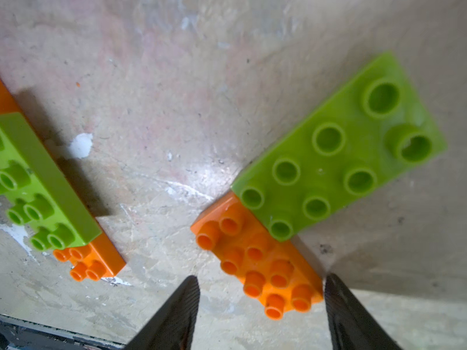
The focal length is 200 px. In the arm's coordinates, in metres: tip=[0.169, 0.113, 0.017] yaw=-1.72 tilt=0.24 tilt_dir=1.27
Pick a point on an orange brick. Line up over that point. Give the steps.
Orange brick: at (273, 271)
Where the gripper would land: (261, 286)
Gap right in the image ≈ 0.006 m
Gap up in the image ≈ 0.014 m
Image right, in the arm's axes = (cos(yaw), sin(yaw)) = (cos(-1.72), sin(-1.72)) = (-0.149, -0.989)
Image up, in the arm's axes = (-sin(yaw), cos(yaw)) = (0.989, -0.149)
Move = gap right * image right + gap up * image up = 0.006 * (-0.149, -0.989) + 0.014 * (0.989, -0.149) = (0.013, -0.008) m
New position = tip + move = (0.169, 0.113) + (0.013, -0.008) = (0.182, 0.105) m
Length of the move = sqrt(0.013^2 + (-0.008)^2) = 0.015 m
Lined up to begin with (within 0.02 m)? 0.015 < 0.02, so yes
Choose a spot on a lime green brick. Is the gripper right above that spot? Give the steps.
Lime green brick: at (371, 134)
Where the gripper would land: (261, 286)
Gap right in the image ≈ 0.033 m
Gap up in the image ≈ 0.072 m
Image right, in the arm's axes = (cos(yaw), sin(yaw)) = (cos(-1.72), sin(-1.72)) = (-0.149, -0.989)
Image up, in the arm's axes = (-sin(yaw), cos(yaw)) = (0.989, -0.149)
Move = gap right * image right + gap up * image up = 0.033 * (-0.149, -0.989) + 0.072 * (0.989, -0.149) = (0.066, -0.043) m
New position = tip + move = (0.169, 0.113) + (0.066, -0.043) = (0.235, 0.070) m
Length of the move = sqrt(0.066^2 + (-0.043)^2) = 0.079 m
Lined up (within 0.02 m)? 0.079 >= 0.02, so no
